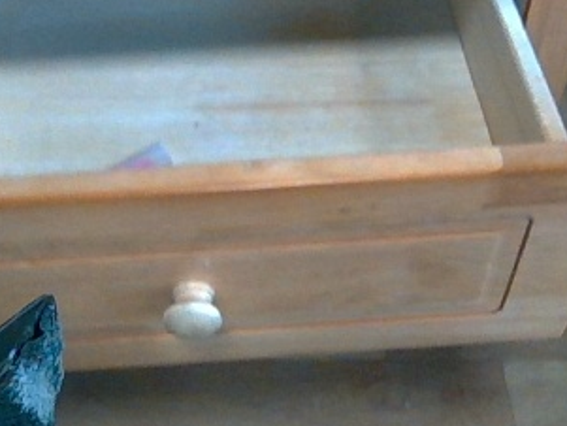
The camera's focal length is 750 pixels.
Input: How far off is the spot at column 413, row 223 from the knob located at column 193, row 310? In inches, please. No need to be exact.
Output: 4 in.
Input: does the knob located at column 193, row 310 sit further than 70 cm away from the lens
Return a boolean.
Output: False
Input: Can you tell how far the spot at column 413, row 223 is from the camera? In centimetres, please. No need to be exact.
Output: 30 cm.
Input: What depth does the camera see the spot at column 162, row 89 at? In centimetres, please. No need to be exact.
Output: 46 cm.
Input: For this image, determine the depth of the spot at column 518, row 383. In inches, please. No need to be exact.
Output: 26 in.
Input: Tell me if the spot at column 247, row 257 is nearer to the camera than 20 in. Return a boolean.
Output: True
